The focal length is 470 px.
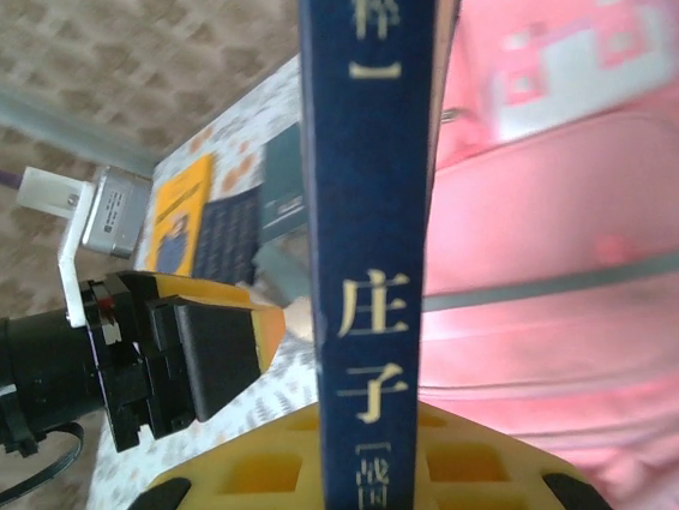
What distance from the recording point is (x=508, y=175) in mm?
289

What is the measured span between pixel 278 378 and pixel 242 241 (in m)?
0.191

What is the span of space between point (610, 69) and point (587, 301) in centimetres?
13.7

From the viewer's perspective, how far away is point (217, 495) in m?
0.060

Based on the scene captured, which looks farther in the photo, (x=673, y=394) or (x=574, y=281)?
(x=574, y=281)

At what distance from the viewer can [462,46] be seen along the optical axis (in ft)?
1.107

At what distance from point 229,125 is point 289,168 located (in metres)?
0.242

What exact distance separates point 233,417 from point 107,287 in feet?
1.008

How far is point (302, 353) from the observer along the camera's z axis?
1.536 ft

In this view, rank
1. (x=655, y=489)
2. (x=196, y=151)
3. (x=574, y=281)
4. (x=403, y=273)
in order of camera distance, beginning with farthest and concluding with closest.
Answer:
1. (x=196, y=151)
2. (x=574, y=281)
3. (x=655, y=489)
4. (x=403, y=273)

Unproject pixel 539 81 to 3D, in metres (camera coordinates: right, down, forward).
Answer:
(0.128, -0.111, 0.290)

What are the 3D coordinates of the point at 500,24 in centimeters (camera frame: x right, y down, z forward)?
(11.3, -16.1, 31.7)

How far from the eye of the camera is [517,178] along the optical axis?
11.23 inches

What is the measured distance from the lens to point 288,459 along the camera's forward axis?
0.233 ft

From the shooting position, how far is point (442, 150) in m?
0.322

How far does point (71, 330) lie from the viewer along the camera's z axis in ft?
0.751

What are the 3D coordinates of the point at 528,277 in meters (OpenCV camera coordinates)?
(0.110, 0.013, 0.268)

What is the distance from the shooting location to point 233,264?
1.944 ft

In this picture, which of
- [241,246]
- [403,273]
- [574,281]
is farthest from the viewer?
[241,246]

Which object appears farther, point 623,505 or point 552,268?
point 552,268

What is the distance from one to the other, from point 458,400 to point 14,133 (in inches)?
34.83

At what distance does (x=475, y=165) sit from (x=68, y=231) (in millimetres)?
235

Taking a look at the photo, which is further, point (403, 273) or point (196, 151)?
point (196, 151)
